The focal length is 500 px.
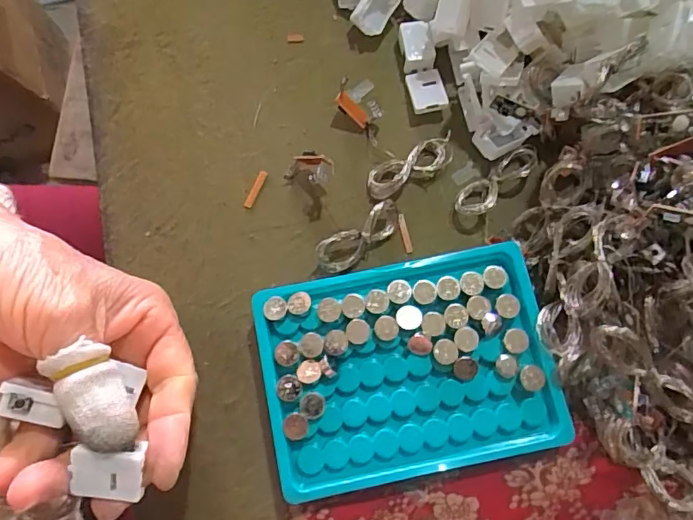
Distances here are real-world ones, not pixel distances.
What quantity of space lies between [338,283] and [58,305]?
11.7 cm

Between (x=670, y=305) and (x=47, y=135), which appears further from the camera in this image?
(x=47, y=135)

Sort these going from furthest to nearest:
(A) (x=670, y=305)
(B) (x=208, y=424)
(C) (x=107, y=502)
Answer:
(B) (x=208, y=424) → (A) (x=670, y=305) → (C) (x=107, y=502)

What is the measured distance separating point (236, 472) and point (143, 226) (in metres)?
0.135

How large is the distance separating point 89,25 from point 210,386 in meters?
0.222

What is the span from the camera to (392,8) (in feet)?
0.938

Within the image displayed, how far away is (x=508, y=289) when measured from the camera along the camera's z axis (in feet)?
0.779

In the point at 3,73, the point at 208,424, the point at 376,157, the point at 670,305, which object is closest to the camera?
the point at 670,305

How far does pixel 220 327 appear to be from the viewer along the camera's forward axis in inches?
10.22

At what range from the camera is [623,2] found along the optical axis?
23.1 centimetres

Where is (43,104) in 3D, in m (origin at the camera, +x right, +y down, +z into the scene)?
(-0.504, -0.259, 0.838)

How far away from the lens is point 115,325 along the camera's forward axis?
0.706 ft

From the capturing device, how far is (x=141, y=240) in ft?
0.879

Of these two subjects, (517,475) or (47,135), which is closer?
(517,475)

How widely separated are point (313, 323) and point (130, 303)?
0.267 ft

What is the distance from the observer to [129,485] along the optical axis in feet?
0.615

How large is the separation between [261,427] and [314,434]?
35 mm

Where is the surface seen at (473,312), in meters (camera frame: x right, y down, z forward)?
(0.059, 0.024, 0.234)

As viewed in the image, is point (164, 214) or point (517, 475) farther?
point (164, 214)

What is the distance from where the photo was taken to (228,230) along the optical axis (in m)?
0.271

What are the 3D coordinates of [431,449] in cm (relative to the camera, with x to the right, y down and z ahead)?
(3.8, 8.6, 22.8)

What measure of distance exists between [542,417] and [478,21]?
201 mm

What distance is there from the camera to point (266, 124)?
283 millimetres
